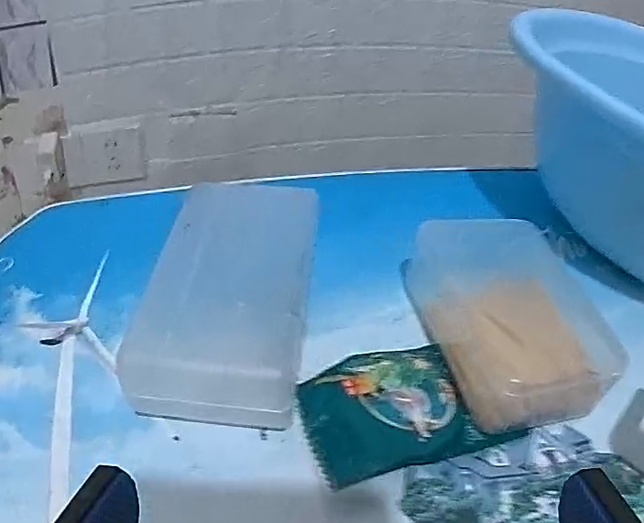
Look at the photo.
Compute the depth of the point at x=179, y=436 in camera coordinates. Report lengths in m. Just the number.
0.187
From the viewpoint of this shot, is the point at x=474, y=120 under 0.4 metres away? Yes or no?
no
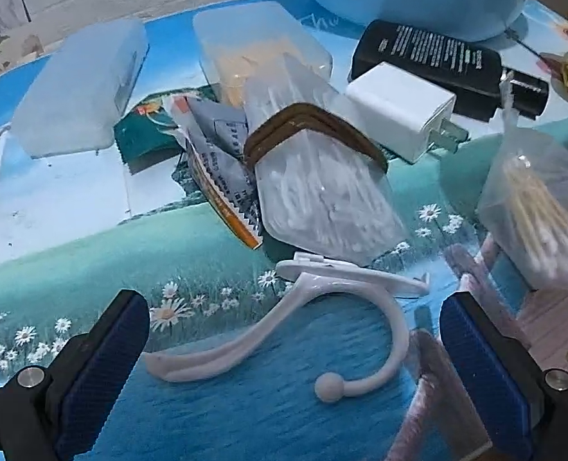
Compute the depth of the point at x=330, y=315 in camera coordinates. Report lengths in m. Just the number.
0.142
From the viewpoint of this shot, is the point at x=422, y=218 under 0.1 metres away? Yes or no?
no
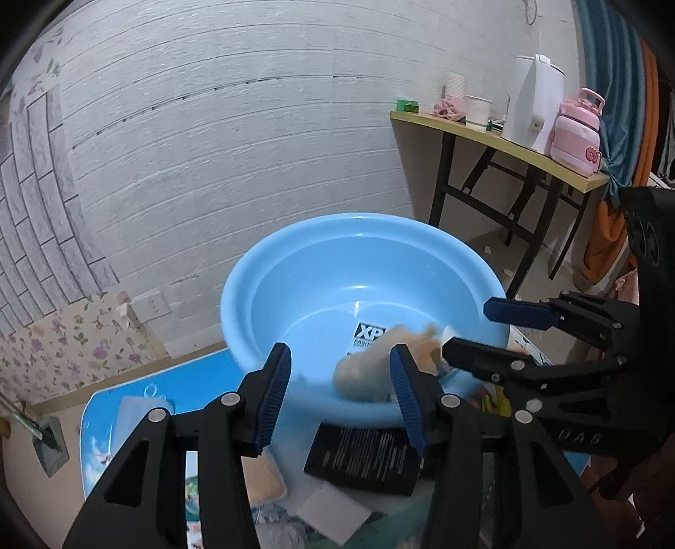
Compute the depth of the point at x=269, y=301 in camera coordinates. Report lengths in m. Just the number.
0.262
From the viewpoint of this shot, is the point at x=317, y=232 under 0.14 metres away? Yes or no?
no
